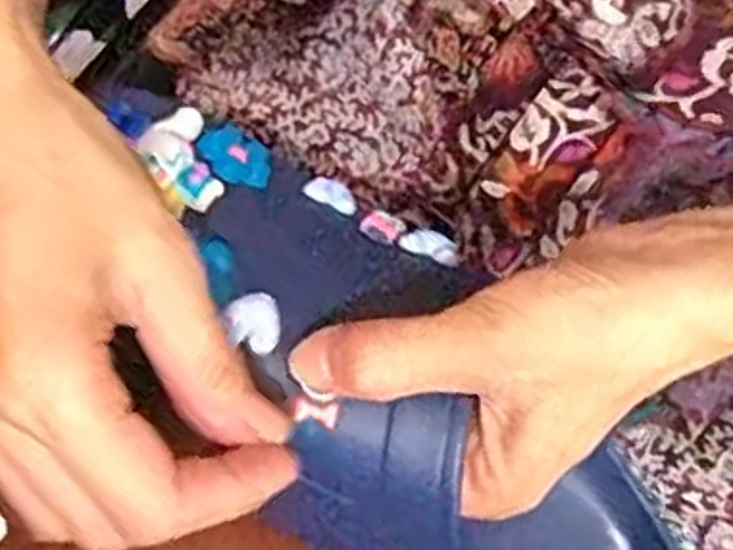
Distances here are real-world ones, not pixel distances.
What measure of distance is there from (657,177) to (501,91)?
2.68 inches

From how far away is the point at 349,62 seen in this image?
1.593 feet

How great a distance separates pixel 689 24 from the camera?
31.9 cm

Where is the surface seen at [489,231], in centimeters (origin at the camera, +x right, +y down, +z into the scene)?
(5.0, -1.9, 44.8)

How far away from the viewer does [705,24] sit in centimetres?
31.5

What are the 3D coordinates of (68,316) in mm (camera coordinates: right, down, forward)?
(-68, 9, 245)

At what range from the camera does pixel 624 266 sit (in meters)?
0.303

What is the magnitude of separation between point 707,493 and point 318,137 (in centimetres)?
22.3

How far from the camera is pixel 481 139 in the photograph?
44.1 centimetres

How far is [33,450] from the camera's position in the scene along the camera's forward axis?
244mm

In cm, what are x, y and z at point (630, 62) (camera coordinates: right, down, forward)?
(8.5, -6.9, 35.0)

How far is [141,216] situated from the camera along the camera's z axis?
263 mm

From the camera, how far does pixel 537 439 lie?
1.005 ft

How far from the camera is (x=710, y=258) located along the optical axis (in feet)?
1.002
